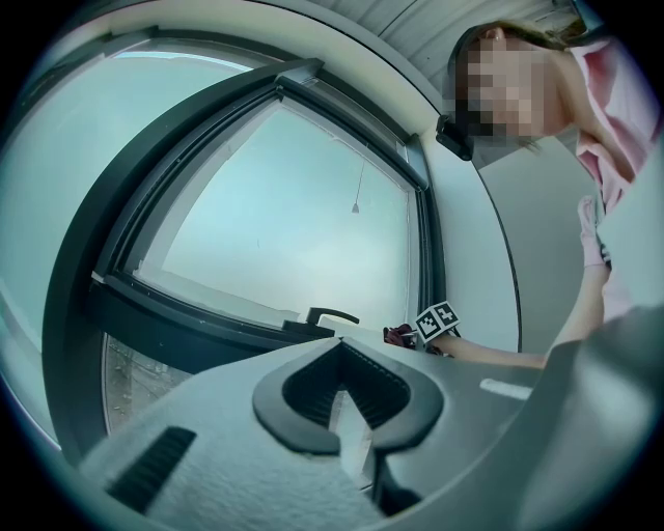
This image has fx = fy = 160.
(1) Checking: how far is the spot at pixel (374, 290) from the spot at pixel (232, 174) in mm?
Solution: about 518 mm
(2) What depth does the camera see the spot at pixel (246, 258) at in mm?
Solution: about 312 mm
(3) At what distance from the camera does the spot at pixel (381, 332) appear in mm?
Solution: about 460 mm
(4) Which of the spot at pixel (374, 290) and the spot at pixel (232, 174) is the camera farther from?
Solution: the spot at pixel (374, 290)
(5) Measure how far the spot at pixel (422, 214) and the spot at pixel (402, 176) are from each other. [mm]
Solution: about 207 mm
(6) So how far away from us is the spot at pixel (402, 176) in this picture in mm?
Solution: about 668 mm
